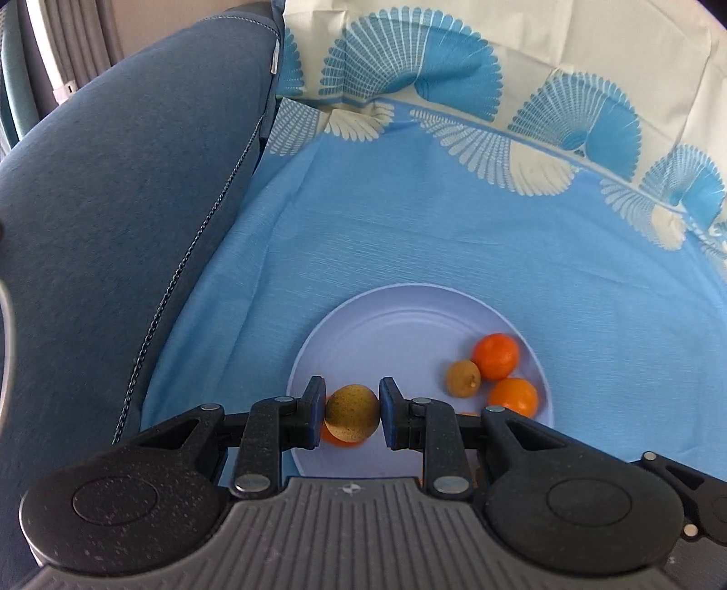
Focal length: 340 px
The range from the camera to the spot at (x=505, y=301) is 28.8 cm.
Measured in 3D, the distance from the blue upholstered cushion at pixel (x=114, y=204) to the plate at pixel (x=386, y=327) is 21.0 cm.
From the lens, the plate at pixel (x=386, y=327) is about 25.3 cm away.
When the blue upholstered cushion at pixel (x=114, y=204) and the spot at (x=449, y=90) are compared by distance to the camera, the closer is the blue upholstered cushion at pixel (x=114, y=204).
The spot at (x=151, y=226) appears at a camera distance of 19.8 cm.
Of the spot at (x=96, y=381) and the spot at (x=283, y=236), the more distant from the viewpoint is the spot at (x=283, y=236).
